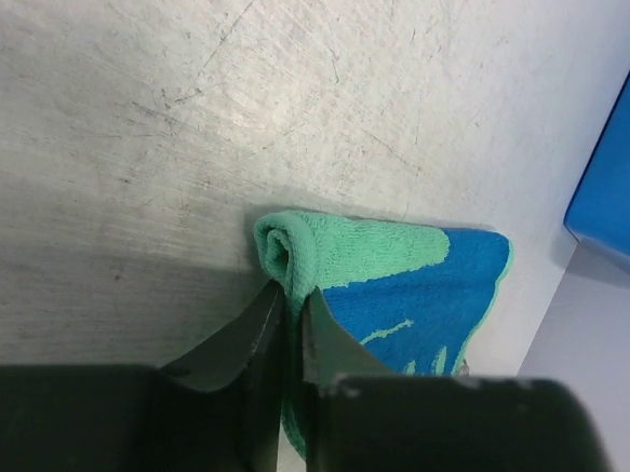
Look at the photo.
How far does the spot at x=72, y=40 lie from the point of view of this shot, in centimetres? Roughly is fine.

Somewhere near 9 centimetres.

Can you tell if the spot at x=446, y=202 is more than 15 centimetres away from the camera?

Yep

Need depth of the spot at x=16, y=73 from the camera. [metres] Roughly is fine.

That's 0.08 metres.

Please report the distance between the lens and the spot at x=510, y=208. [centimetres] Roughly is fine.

Depth: 34 centimetres.

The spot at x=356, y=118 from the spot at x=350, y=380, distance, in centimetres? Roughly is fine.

I get 14 centimetres.

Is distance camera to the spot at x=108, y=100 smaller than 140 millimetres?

Yep

